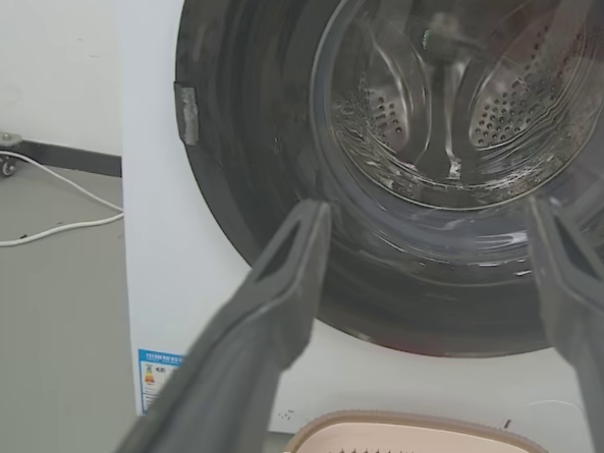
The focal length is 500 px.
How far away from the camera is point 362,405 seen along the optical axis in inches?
24.74

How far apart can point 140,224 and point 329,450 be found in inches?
12.00

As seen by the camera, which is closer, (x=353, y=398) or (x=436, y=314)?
(x=436, y=314)

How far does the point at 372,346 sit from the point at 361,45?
1.077ft

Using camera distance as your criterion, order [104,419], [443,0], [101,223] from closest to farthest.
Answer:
[443,0], [104,419], [101,223]

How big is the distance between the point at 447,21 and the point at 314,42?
0.385ft

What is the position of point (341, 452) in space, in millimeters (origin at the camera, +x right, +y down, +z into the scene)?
(45, 247, 576)

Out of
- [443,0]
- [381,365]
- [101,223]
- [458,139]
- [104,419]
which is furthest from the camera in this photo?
[101,223]

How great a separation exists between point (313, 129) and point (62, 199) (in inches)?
33.01

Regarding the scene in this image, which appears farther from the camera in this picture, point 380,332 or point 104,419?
point 104,419

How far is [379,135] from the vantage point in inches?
19.13

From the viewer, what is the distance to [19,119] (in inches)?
47.05

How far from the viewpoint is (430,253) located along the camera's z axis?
50.5 cm

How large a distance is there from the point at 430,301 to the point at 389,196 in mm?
115

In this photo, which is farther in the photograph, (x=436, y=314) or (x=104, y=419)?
(x=104, y=419)

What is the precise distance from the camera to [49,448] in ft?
2.276

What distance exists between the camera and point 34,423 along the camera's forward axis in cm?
72.1

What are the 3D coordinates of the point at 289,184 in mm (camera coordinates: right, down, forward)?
(-10, -37, 461)

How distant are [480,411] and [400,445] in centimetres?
11.6

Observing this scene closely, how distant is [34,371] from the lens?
78.8 centimetres

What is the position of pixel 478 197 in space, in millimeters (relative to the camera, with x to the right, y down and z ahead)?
(182, -29, 507)

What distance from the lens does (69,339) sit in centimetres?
83.8

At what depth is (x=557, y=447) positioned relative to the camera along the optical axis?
632 millimetres
